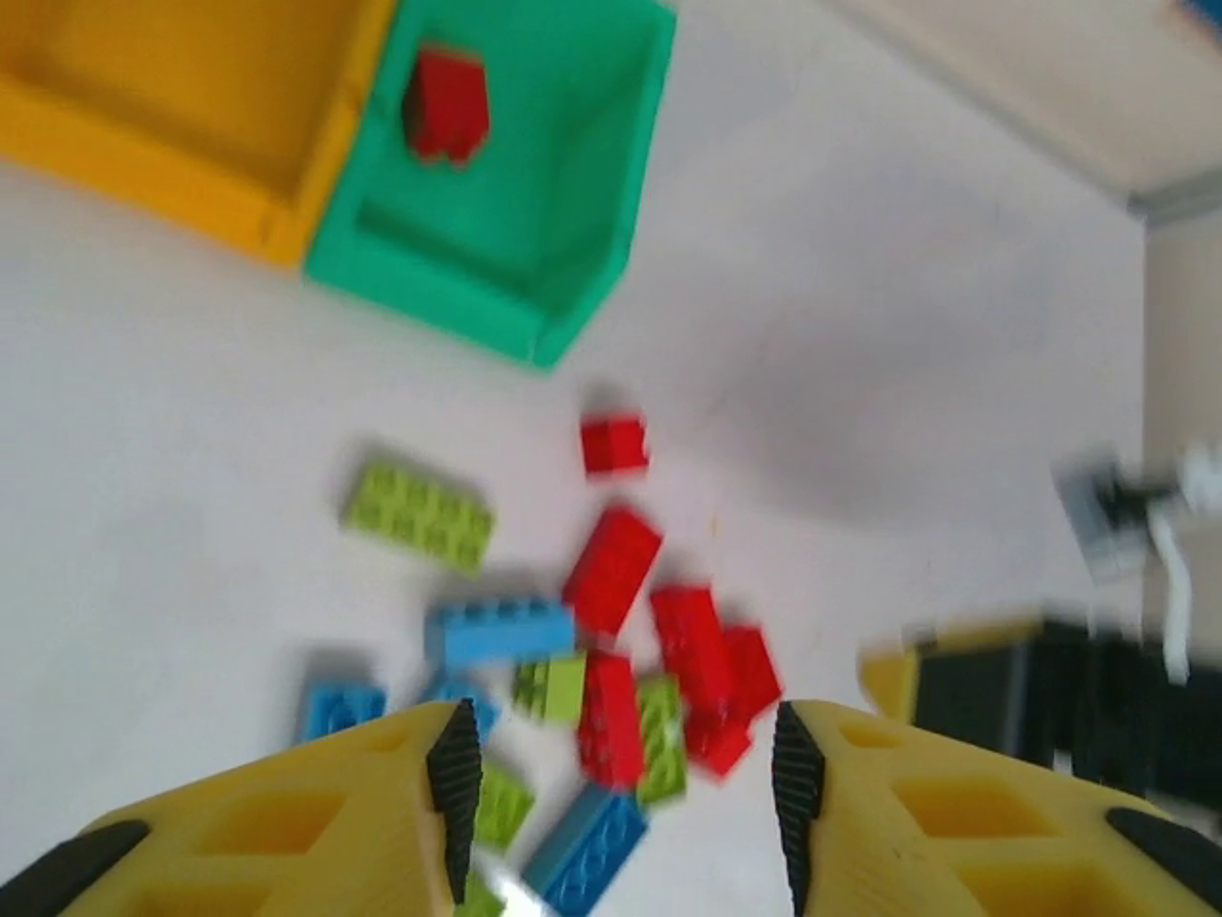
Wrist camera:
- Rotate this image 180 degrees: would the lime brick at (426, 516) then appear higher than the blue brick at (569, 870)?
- no
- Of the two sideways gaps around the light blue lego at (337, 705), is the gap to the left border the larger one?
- no
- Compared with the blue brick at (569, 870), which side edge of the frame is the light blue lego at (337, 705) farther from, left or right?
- right
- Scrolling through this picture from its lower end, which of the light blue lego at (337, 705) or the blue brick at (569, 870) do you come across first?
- the blue brick
